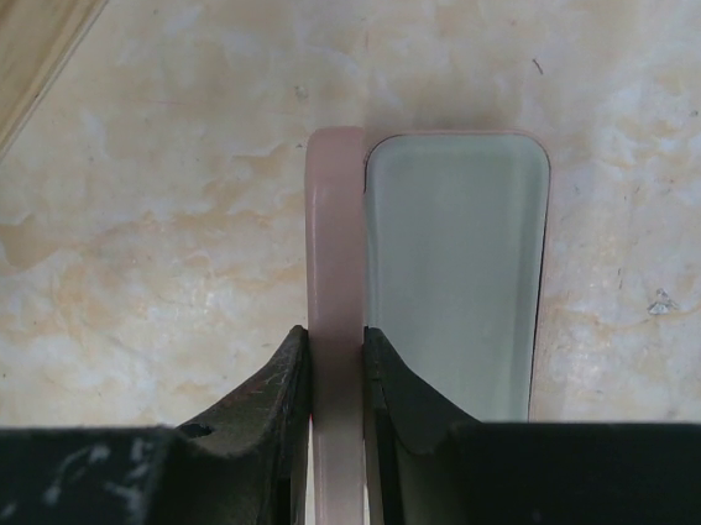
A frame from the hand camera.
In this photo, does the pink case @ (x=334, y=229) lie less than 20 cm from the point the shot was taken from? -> yep
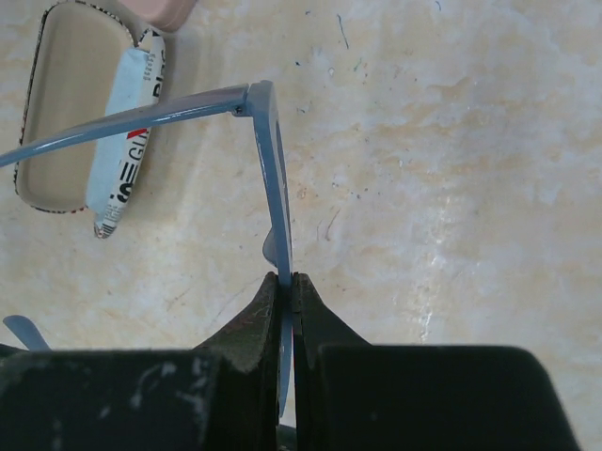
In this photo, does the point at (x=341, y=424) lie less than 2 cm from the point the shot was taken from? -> nope
